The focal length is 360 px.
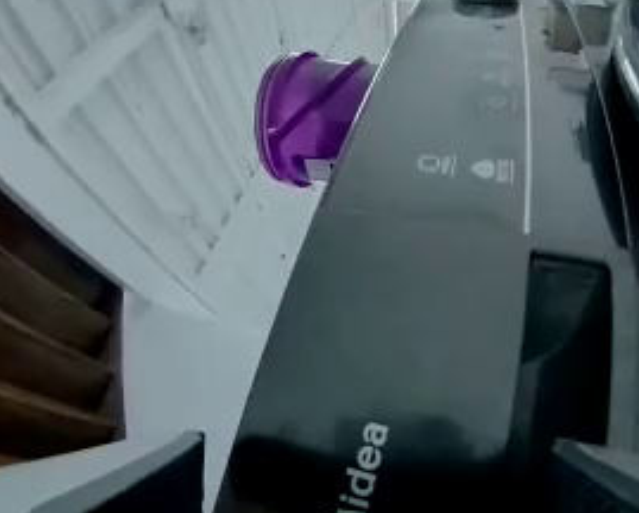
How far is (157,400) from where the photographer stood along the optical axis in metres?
1.649

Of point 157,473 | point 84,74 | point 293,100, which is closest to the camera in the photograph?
point 157,473

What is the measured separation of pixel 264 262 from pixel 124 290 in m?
1.762

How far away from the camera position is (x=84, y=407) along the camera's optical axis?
4.986 ft

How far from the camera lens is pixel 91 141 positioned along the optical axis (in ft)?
5.723

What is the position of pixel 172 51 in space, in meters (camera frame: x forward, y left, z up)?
(2.079, 0.954, 1.289)

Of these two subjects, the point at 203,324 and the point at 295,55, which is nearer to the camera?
the point at 295,55

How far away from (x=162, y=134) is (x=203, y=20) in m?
0.735

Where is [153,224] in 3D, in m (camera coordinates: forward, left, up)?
(2.267, 1.075, 0.210)

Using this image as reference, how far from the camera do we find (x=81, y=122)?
5.463 feet

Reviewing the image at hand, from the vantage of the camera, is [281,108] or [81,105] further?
[81,105]

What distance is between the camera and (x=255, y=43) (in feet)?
9.190

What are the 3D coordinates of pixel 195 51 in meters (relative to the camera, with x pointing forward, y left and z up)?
(2.263, 0.866, 1.390)

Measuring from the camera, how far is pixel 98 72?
149.3 centimetres

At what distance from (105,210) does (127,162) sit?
0.465 m

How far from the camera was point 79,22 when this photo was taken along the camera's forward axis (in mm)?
1482

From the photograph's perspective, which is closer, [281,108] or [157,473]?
[157,473]

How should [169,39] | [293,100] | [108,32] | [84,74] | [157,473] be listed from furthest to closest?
[169,39]
[108,32]
[84,74]
[293,100]
[157,473]

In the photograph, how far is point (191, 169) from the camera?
8.213 feet

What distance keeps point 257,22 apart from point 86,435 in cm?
308.2

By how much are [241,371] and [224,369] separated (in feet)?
0.289

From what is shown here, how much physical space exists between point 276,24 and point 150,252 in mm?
2371

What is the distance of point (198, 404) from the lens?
63.70 inches
